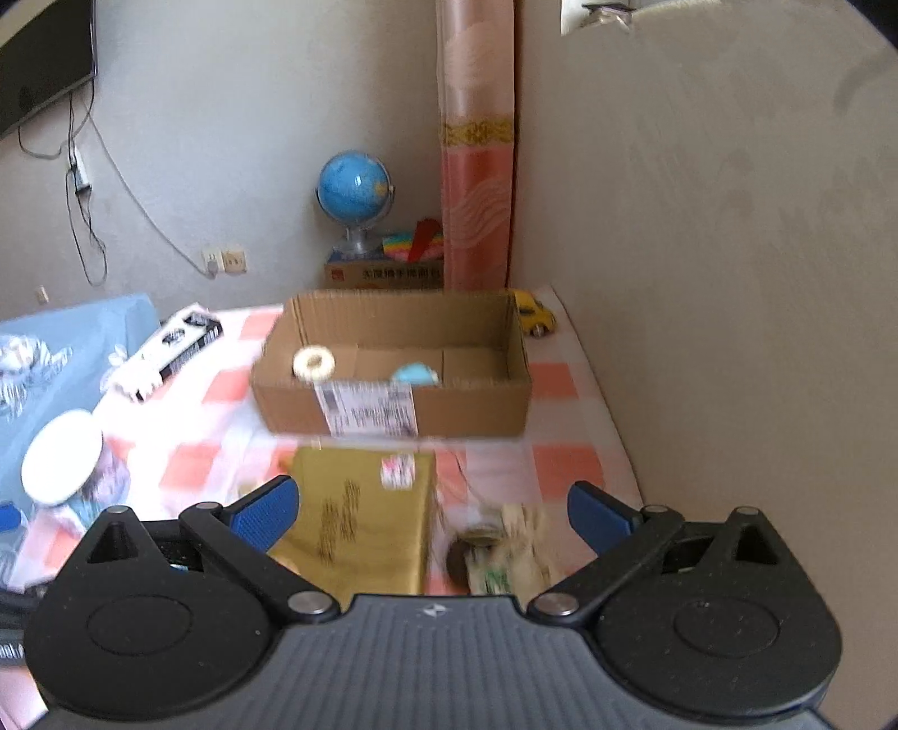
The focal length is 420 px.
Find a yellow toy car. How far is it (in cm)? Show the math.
Position in the image: (534, 318)
Opposite edges: (529, 291), (542, 336)
Size in the image = sqrt((542 - 529)^2 + (336 - 291)^2) = 47 px
Physical size ≈ 5.4 cm
Depth = focal length * physical size / size in the image = 420 * 5.4 / 47 = 48.3 cm
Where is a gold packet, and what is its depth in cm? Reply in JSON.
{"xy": [360, 523], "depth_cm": 22.5}
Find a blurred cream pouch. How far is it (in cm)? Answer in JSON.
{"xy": [505, 548], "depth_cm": 23.5}
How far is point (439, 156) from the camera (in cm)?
110.3
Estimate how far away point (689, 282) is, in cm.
23.6
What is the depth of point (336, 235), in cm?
124.7
